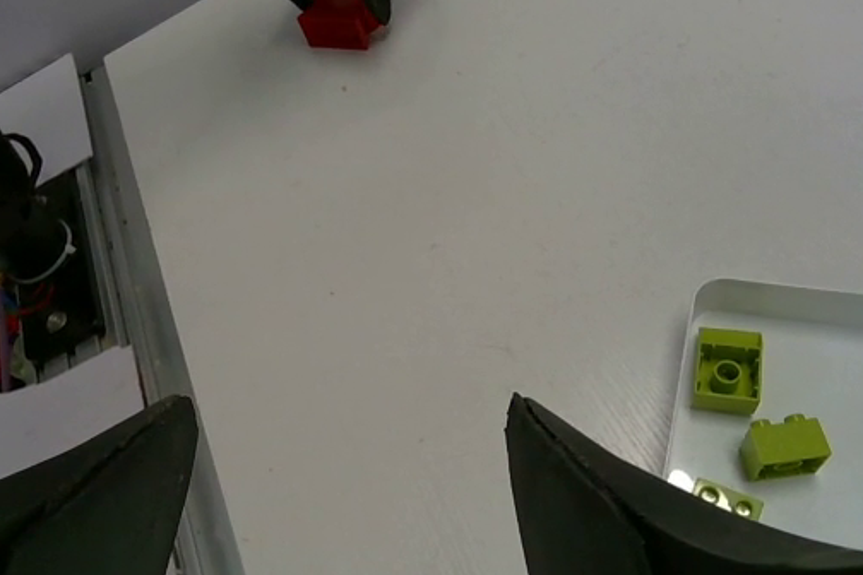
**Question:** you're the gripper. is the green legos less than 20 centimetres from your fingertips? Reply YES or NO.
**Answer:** NO

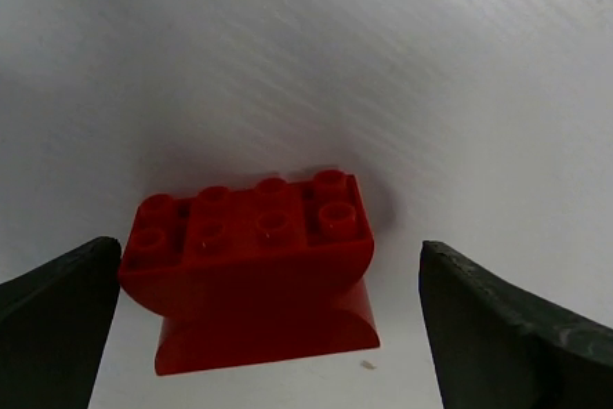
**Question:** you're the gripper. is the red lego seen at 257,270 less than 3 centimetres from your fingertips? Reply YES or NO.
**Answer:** YES

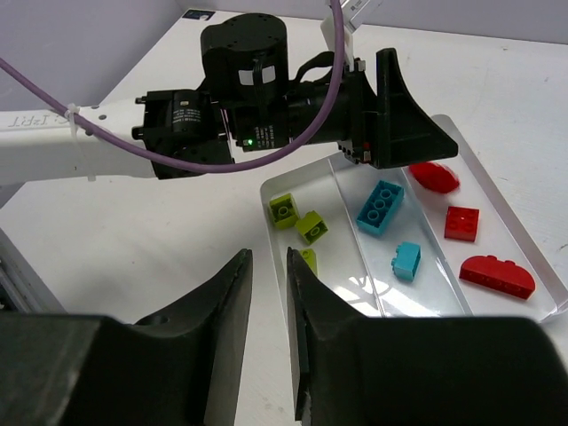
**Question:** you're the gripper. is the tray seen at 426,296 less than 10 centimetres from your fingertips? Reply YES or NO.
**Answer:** NO

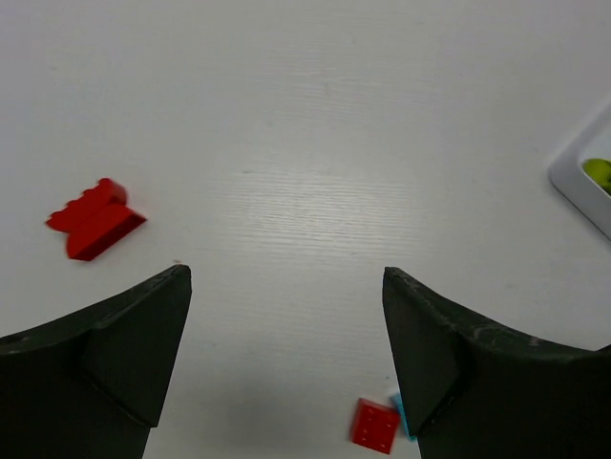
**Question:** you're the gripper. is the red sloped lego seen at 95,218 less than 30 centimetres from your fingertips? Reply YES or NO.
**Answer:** YES

